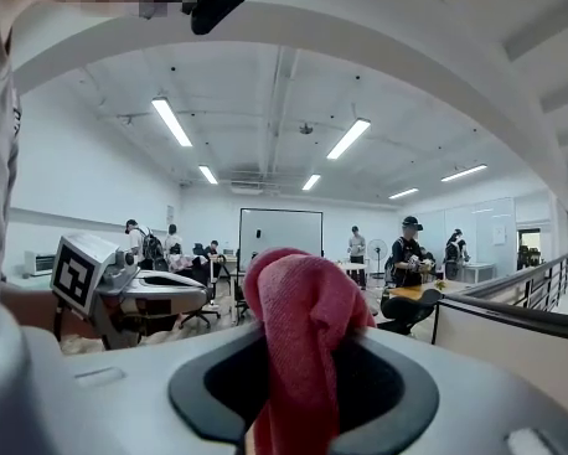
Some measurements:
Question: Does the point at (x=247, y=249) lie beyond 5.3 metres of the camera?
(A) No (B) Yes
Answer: (A) No

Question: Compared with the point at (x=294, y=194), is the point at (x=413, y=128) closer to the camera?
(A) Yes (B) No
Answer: (A) Yes

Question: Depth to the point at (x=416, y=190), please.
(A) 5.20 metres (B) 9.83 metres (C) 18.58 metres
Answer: (A) 5.20 metres

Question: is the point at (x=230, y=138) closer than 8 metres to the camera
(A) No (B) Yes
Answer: (B) Yes

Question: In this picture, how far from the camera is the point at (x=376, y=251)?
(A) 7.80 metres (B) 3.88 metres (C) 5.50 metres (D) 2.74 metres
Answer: (C) 5.50 metres

